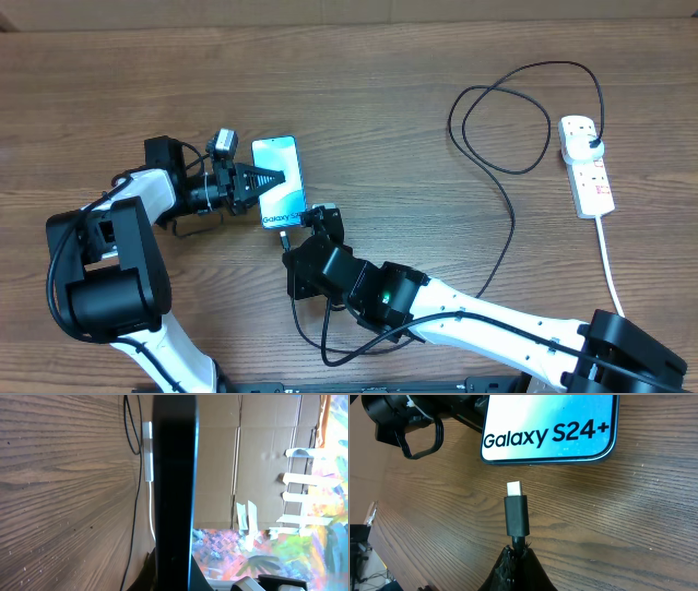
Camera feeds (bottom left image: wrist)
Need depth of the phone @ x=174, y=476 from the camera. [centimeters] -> About 4.9 centimeters
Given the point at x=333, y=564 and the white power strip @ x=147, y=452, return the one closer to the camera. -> The white power strip @ x=147, y=452
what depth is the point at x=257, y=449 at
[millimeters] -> About 1000 millimeters
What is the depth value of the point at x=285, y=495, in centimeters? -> About 106.0 centimeters
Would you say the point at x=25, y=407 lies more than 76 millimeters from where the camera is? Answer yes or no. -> Yes
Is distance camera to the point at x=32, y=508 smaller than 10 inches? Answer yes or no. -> Yes
